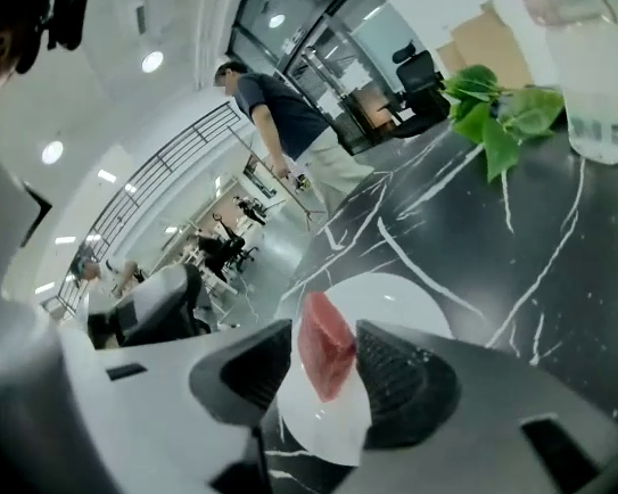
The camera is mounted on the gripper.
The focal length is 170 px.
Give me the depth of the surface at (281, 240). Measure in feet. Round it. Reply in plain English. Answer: Looking through the camera, the surface at (281, 240) is about 10 feet away.
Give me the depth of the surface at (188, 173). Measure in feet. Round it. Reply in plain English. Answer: Looking through the camera, the surface at (188, 173) is about 12 feet away.
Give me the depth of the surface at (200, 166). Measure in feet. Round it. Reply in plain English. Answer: Looking through the camera, the surface at (200, 166) is about 12 feet away.
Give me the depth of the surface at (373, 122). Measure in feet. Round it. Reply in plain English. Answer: Looking through the camera, the surface at (373, 122) is about 9 feet away.
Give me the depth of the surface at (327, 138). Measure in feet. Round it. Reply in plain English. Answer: Looking through the camera, the surface at (327, 138) is about 3 feet away.
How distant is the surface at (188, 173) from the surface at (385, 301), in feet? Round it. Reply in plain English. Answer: Between the surface at (385, 301) and the surface at (188, 173), the distance is 17 feet.
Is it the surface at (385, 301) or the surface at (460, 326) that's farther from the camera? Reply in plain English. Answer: Of the surface at (385, 301) and the surface at (460, 326), the one sitting further away is the surface at (385, 301).
